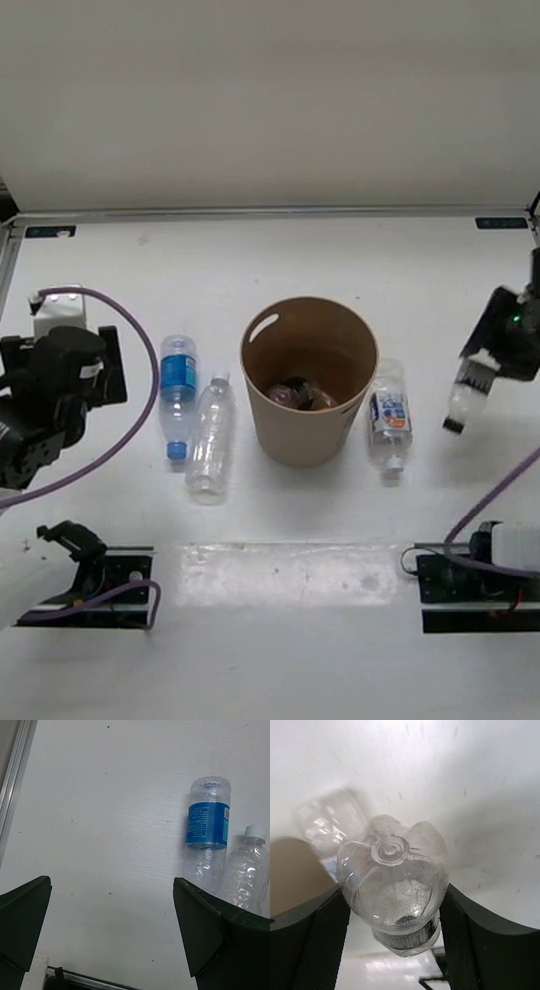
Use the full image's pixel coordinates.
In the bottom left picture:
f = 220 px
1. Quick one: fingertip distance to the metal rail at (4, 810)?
around 0.41 meters
